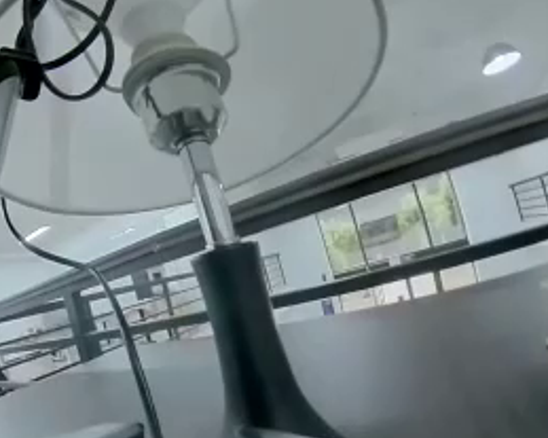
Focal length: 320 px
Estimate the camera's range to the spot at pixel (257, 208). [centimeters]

Its depth is about 70.5 cm.

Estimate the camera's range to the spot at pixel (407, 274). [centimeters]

Its depth is about 64.8 cm.

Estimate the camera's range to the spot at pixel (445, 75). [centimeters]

Its depth is about 561.1 cm.

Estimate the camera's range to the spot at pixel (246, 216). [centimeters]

Its depth is about 71.4 cm.

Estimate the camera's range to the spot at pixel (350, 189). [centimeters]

Its depth is about 65.6 cm.

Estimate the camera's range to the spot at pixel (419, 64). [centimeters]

Its depth is about 541.9 cm.

